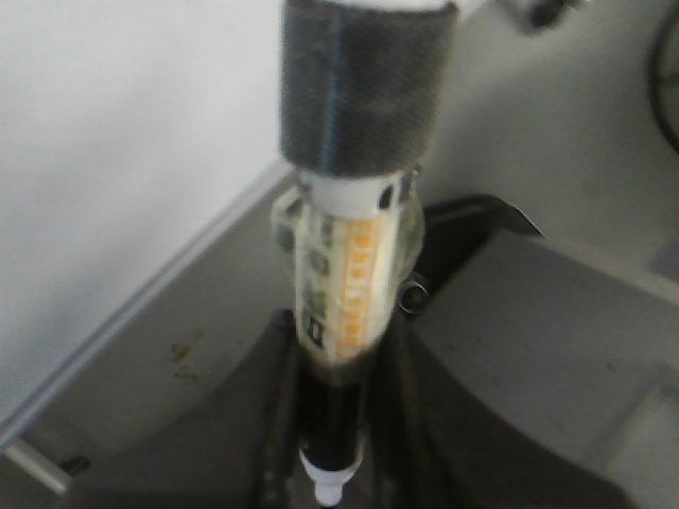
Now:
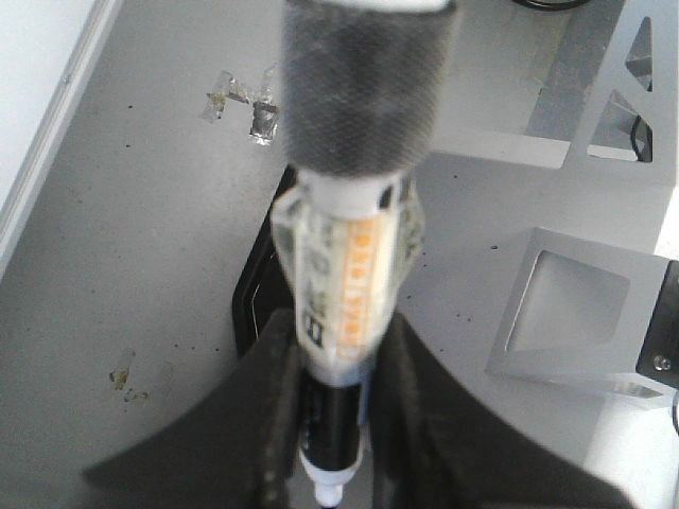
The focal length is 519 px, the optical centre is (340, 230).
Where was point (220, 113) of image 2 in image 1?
hidden
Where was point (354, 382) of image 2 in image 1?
moved
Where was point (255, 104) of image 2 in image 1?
hidden
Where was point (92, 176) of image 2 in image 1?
hidden
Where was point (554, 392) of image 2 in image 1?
out of view
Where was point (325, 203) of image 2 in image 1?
moved
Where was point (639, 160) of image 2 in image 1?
out of view
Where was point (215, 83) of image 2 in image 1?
hidden
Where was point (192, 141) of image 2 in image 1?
hidden
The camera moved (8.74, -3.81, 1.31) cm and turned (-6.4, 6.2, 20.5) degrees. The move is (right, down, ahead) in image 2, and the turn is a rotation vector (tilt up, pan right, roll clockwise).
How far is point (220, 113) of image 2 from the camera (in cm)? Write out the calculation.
Match in image 1: hidden, so can't triangulate
Depth by eye ≈ 95.6 cm
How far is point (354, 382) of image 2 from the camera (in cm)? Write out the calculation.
Match in image 1: it moved, so can't triangulate
Depth by eye ≈ 10.1 cm
